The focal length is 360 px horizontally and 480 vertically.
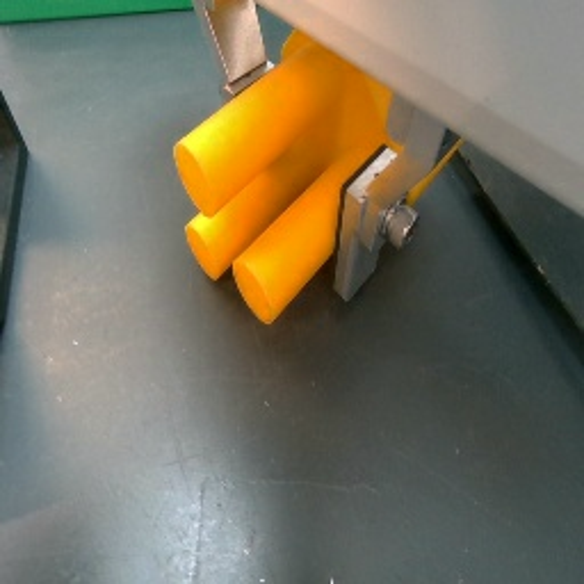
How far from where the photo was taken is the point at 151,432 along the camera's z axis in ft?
0.38

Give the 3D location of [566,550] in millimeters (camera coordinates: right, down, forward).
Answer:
(83, 58, 105)

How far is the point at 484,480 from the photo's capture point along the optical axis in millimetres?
113

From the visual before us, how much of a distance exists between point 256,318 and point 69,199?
9.7 cm

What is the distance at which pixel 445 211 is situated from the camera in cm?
16.9

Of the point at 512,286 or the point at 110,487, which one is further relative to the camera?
the point at 512,286

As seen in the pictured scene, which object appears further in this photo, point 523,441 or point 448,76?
point 523,441

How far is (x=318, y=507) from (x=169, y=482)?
4.5cm

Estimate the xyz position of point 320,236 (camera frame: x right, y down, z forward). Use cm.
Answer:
(1.2, -1.5, 12.5)

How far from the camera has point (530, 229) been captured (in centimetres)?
14.9

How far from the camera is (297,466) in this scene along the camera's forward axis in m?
0.11

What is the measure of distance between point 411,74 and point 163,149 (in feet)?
0.46

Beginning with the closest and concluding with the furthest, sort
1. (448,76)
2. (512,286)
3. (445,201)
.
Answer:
(448,76) → (512,286) → (445,201)

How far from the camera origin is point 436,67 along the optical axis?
0.07 m

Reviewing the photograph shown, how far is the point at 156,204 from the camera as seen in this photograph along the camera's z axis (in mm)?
161

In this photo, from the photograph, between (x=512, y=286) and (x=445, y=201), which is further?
(x=445, y=201)

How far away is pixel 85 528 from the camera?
10.1cm

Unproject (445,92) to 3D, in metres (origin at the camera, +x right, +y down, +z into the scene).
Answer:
(0.030, -0.028, 0.067)

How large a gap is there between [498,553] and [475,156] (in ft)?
0.43

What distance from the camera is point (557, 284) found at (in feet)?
0.46

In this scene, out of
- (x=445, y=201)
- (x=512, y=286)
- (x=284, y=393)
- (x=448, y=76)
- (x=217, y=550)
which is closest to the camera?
(x=448, y=76)

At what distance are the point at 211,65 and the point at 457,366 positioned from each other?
18.7 cm

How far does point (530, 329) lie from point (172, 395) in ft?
0.45
